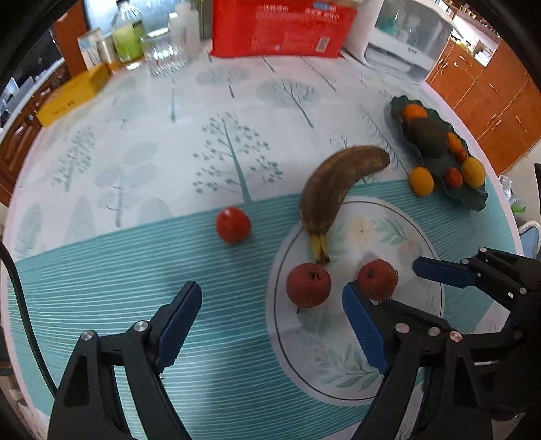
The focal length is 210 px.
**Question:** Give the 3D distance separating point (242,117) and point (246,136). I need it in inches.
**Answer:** 1.4

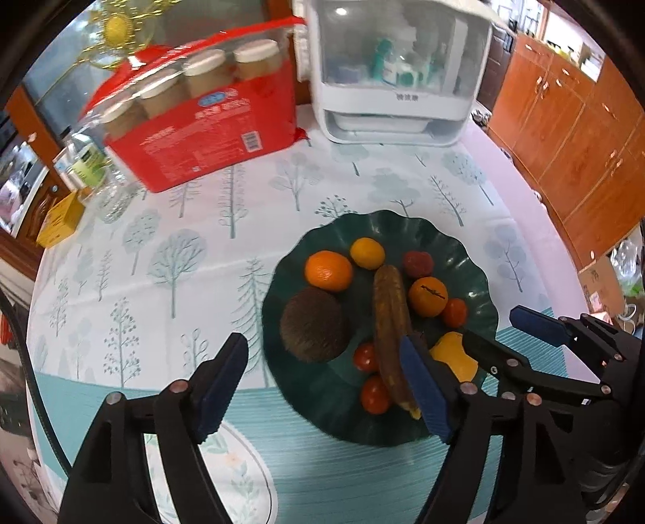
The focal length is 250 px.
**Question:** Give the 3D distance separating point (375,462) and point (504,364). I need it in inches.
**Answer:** 6.5

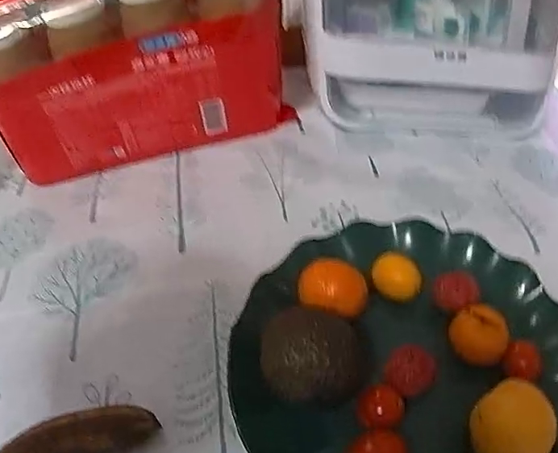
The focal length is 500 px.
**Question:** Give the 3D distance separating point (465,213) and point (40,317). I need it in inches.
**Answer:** 14.6

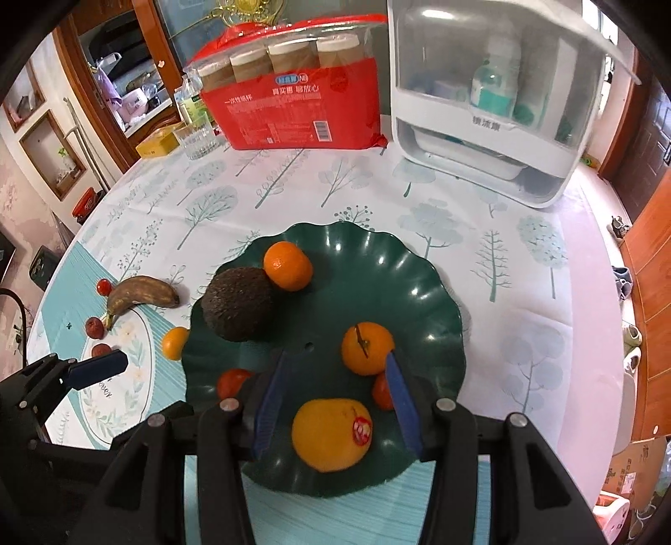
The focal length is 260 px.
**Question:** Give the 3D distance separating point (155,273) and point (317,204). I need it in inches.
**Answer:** 9.5

